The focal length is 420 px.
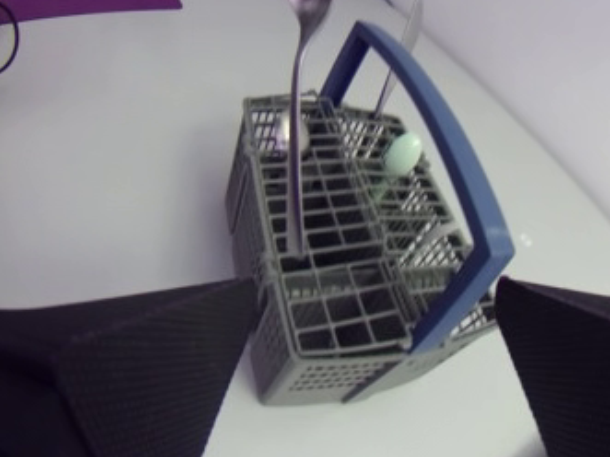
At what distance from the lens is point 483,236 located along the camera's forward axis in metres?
0.17

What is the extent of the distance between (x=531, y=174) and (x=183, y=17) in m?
0.64

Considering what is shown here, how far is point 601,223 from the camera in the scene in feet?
1.96

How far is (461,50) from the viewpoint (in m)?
0.82

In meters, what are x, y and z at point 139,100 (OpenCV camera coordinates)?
(-0.206, -0.146, 0.463)

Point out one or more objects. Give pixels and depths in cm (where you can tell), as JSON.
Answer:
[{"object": "spoon", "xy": [299, 72]}, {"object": "basket", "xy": [343, 246], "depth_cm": 25.6}]

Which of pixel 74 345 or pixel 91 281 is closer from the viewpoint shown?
pixel 74 345

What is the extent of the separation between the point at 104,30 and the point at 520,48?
2.486 ft

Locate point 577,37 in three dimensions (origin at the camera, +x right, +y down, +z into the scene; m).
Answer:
(0.488, -0.343, 0.585)

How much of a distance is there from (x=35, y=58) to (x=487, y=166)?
2.239 feet

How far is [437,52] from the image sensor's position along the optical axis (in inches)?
32.70

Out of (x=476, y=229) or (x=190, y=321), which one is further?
(x=476, y=229)

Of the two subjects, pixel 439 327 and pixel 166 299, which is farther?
pixel 439 327

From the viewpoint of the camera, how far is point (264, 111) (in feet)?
1.08

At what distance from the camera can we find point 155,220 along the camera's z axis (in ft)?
1.23

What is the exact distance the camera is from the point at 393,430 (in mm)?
311

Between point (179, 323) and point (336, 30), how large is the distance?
0.77 meters

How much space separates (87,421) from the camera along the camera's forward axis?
0.153 feet
